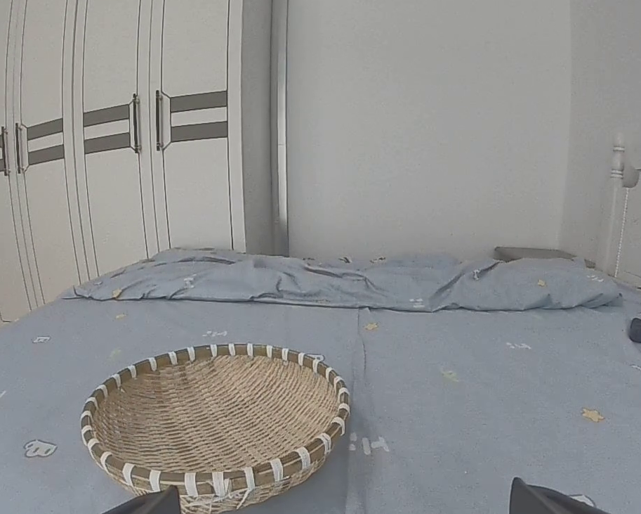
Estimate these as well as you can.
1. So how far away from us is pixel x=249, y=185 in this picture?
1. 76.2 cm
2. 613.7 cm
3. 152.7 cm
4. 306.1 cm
3.
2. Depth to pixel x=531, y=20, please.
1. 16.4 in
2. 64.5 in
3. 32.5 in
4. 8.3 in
2.
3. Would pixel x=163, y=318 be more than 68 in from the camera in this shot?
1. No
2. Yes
1.
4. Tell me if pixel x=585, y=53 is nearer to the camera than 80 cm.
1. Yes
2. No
2.
